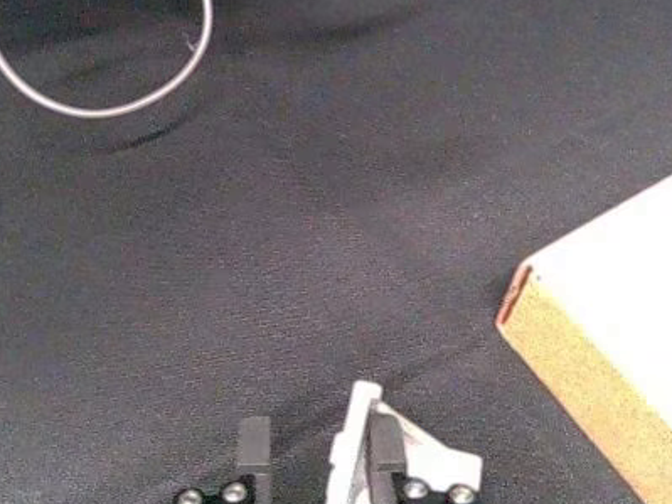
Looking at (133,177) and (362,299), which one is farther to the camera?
(133,177)

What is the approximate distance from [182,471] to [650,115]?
0.775ft

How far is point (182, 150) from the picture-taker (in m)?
0.26

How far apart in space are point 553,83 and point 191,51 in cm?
16.3

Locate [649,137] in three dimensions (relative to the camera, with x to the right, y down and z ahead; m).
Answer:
(0.128, -0.048, 0.284)

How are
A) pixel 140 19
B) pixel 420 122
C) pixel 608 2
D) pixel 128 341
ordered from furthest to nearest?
1. pixel 608 2
2. pixel 140 19
3. pixel 420 122
4. pixel 128 341

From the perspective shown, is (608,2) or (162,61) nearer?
(162,61)

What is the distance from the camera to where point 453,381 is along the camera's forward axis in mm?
218

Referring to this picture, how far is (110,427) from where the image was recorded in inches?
7.96

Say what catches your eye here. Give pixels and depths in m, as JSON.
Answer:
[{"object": "angle iron", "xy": [379, 461], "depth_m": 0.145}]

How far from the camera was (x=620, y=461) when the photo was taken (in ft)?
0.67

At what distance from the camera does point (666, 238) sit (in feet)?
0.82

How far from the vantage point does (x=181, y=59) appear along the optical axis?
0.29m

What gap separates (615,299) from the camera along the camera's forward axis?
23.7 centimetres

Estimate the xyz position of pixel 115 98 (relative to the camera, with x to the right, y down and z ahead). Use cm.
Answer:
(-9.6, -6.7, 27.8)

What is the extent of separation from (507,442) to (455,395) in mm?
20

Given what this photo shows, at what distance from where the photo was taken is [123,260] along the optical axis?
0.23 metres

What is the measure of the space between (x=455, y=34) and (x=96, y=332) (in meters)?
0.21
